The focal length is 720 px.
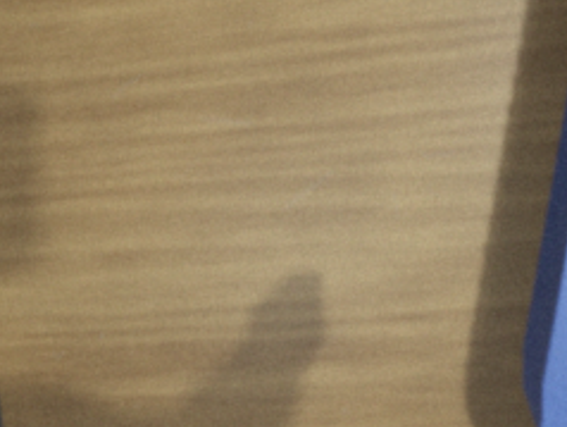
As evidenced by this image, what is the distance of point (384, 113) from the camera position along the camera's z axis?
0.204 metres

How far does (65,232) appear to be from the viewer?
22.7cm

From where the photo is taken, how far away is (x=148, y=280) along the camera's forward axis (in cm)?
22.4

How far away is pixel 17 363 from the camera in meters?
0.236

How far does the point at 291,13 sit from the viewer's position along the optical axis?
0.206 m

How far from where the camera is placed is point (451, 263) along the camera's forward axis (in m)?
0.205

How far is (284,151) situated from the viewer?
0.211m
